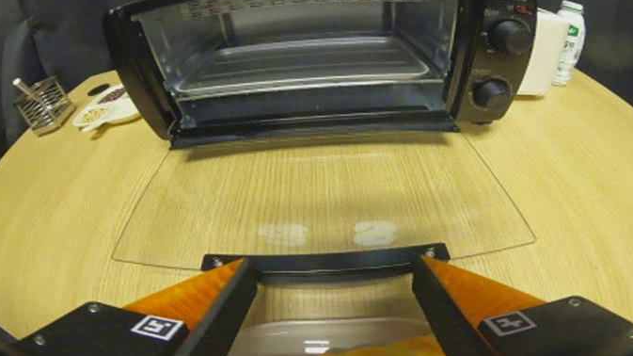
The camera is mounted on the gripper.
Please tell me whether the little dish at x=104, y=109 or the surface at x=474, y=218 is farther from the camera.
[A] the surface at x=474, y=218
[B] the little dish at x=104, y=109
Answer: B
What's the z-distance of the surface at x=168, y=244 from the camera?
[A] 0.10 m
[B] 0.22 m
Answer: B
What distance is the surface at x=203, y=342 from the camera at?
[A] 0.09 m
[B] 0.04 m
Answer: A
For the surface at x=323, y=82 and the surface at x=281, y=16, whose distance to the camera is larger?
[A] the surface at x=323, y=82
[B] the surface at x=281, y=16
Answer: B
Depth-wise, the surface at x=283, y=188 or the surface at x=93, y=132: which comes first?
[A] the surface at x=93, y=132
[B] the surface at x=283, y=188
Answer: B
Give me the direct distance from the surface at x=93, y=132 to the little dish at x=104, y=109.
[A] 0.03 m
[B] 0.05 m
[C] 0.01 m
[D] 0.02 m
Answer: B
